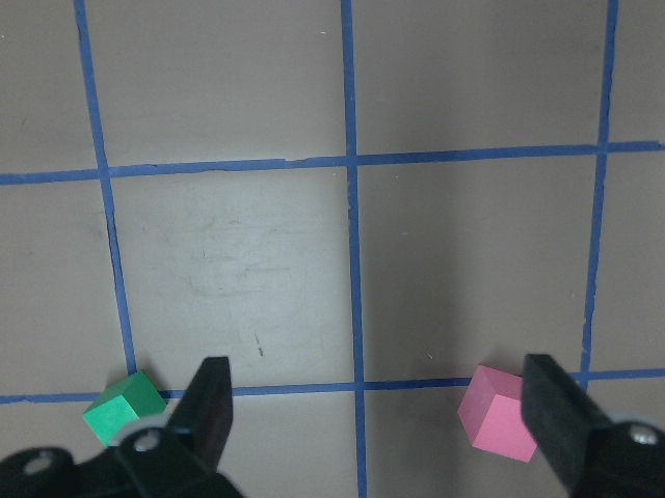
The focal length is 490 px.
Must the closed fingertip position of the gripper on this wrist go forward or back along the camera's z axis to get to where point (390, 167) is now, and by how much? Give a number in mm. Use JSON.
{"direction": "forward", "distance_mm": 309}

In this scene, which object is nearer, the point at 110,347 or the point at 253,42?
the point at 253,42

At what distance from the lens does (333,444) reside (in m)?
0.535

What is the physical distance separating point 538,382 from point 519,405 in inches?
14.25

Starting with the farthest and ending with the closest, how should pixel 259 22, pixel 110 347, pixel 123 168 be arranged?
pixel 110 347
pixel 123 168
pixel 259 22

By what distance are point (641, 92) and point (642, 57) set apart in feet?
0.103

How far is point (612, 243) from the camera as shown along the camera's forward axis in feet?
1.592

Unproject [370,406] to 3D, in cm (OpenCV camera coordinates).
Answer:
(3.2, 17.2, 52.5)

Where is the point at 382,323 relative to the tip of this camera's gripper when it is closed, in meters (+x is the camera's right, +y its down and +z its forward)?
(0.032, 0.040, 0.345)

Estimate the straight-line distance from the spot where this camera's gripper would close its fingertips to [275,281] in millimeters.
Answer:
343

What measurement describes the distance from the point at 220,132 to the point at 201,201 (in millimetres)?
70

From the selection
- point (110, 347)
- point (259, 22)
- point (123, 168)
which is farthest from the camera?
point (110, 347)

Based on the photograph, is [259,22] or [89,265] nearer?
[259,22]

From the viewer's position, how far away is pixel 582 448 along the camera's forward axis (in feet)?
0.354

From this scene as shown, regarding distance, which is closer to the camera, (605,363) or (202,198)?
(202,198)

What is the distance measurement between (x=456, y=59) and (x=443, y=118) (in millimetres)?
54

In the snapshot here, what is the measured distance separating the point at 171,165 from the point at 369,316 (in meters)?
0.246

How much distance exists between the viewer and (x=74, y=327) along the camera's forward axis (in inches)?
19.84

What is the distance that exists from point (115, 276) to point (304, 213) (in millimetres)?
203

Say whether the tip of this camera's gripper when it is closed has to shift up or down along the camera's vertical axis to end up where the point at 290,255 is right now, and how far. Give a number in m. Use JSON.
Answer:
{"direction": "up", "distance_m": 0.030}

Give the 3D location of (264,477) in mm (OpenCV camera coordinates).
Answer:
(-86, 259, 545)

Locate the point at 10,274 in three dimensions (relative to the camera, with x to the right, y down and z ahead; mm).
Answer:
(-335, 28, 491)

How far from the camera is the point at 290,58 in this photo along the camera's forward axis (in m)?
0.445

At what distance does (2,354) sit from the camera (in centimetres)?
51.1

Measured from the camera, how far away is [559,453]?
0.390ft

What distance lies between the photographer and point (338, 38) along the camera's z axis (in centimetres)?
44.1

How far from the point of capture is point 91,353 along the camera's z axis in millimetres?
511
